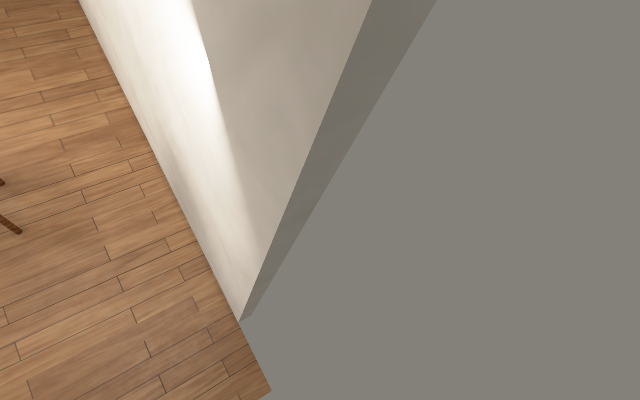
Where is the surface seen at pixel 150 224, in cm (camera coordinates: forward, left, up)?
(270.9, 125.4, -18.1)

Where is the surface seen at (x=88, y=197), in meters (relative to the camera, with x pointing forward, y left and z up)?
(2.680, 1.694, 0.018)

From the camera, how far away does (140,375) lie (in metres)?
2.309

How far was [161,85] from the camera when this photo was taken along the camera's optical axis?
1.452 metres

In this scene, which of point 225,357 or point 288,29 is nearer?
point 288,29

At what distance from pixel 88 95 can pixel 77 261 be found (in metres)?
1.407

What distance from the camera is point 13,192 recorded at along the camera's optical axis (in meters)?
2.569

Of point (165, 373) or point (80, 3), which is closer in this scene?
point (165, 373)

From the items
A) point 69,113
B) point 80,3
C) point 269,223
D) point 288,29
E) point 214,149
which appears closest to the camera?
point 288,29

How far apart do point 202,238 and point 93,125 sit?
4.721ft

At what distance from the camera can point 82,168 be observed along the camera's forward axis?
9.042ft

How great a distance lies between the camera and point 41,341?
2.256 meters

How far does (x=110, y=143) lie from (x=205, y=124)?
224.6 cm

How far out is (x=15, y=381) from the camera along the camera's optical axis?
214.7 cm

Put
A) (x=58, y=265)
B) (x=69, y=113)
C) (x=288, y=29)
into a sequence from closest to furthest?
(x=288, y=29) → (x=58, y=265) → (x=69, y=113)

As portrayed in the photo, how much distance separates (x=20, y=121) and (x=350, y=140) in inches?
126.70

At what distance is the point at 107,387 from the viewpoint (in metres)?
2.242

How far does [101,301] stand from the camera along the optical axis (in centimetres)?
242.5

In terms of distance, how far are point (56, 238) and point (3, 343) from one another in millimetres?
682

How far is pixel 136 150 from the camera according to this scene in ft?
9.581

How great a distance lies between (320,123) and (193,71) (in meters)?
0.611

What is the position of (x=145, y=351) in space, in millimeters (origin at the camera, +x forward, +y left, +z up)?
(2369, 1129, -980)
